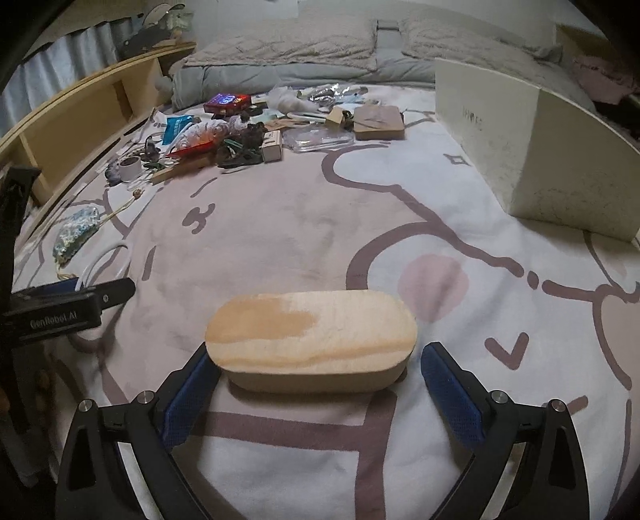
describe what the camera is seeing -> Two black jaws with blue pads are spread around a rounded piece of light wood, with a pile of small clutter and a white box further back.
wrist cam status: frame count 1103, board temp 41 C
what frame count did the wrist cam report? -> The wrist cam reported a frame count of 1103.
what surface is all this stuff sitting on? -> A bed with a patterned sheet
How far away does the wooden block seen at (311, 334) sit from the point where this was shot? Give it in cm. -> approximately 8.7 centimetres
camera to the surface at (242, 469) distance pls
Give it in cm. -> approximately 7.1 centimetres
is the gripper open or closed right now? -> Open
